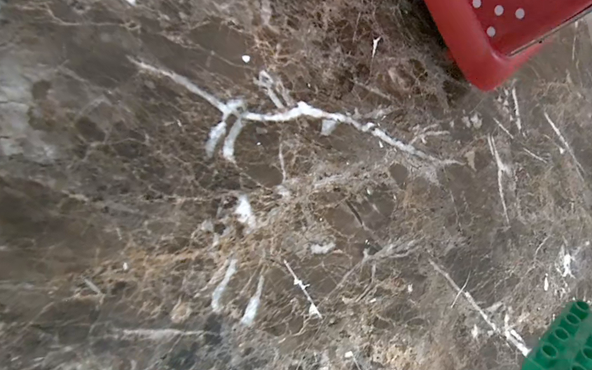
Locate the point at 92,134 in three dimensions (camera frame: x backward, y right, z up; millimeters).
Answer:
(-215, -79, 18)

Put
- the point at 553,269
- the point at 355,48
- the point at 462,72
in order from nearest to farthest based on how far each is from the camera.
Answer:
the point at 355,48
the point at 462,72
the point at 553,269

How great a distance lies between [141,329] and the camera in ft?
0.667

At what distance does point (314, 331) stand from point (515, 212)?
226mm

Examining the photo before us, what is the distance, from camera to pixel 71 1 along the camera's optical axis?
0.226 meters

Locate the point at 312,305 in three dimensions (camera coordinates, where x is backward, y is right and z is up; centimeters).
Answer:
(-24.6, 1.0, -6.0)

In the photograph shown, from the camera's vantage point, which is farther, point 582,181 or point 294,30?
point 582,181

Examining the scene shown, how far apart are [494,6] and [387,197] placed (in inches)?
5.86

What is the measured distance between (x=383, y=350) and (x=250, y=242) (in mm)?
99

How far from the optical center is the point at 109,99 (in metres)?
0.223

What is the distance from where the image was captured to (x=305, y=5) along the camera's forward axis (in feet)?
0.977

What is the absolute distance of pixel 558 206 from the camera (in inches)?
16.39

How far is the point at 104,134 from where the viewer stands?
0.715ft

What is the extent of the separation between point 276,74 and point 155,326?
0.138 metres

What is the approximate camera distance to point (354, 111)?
0.978 feet

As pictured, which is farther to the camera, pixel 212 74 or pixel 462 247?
pixel 462 247

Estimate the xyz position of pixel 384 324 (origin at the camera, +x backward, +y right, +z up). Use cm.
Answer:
(-26.8, 5.2, -7.7)

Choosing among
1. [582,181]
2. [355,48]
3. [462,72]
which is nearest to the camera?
[355,48]

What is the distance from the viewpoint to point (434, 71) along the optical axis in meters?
0.354

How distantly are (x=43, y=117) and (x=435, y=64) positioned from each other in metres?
0.259

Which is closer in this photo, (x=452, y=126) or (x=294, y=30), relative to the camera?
(x=294, y=30)

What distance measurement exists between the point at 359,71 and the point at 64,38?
16.1 cm

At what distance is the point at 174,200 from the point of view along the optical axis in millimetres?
225
